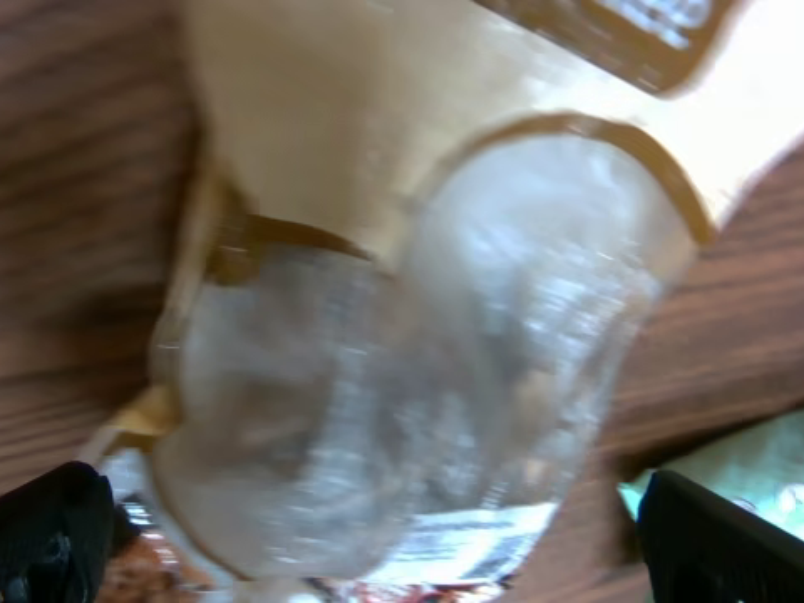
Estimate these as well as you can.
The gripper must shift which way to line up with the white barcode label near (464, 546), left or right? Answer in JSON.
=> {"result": "right"}
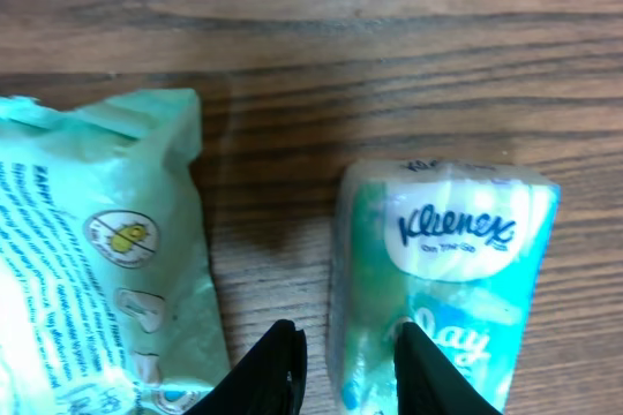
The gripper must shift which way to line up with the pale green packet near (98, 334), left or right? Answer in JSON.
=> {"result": "left"}
